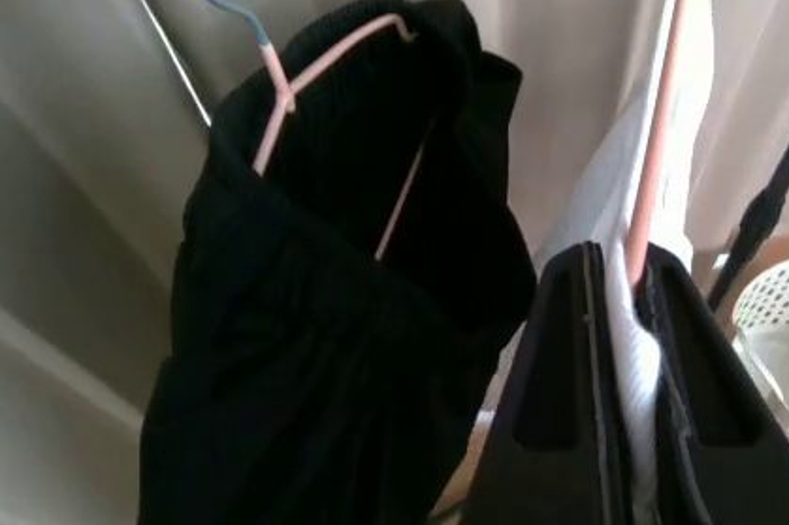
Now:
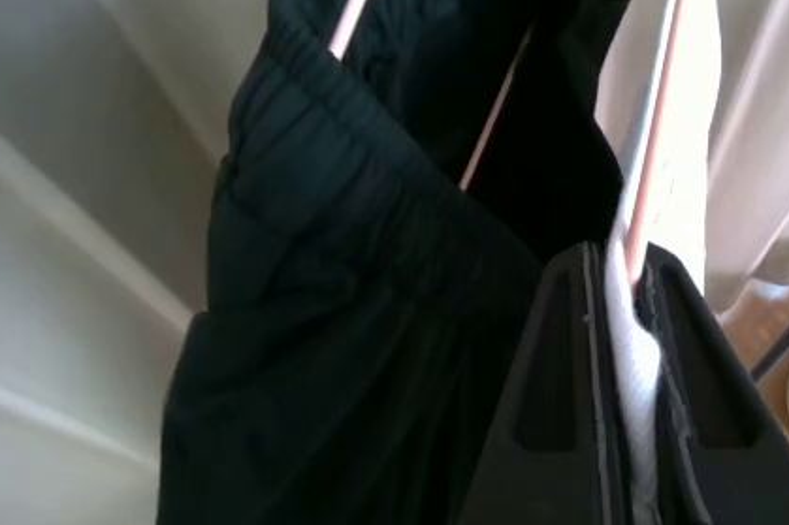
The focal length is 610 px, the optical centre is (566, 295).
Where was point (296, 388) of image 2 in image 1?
[272, 435]
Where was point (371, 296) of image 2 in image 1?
[320, 359]
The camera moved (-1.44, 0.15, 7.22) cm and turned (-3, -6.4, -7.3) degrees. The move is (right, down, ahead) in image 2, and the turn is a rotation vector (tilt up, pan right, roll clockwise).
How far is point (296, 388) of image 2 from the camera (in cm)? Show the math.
Match in image 1: (272, 435)
Lens distortion: small
Corrected for the turn = (272, 435) rotated by (3, 6.4, 7.3) degrees = (342, 364)
Parallax in x = 342 - 296 = 46 px
Pixels from centre = 342 - 566 = -224 px
Depth = (focal length × move right - pixels from centre × move ahead) / parallax = (610 × (-1.44) - (-224) × 7.22) / 46 = (-878.4 - (-1617.28)) / 46 = 738.88 / 46 = 16.1 cm
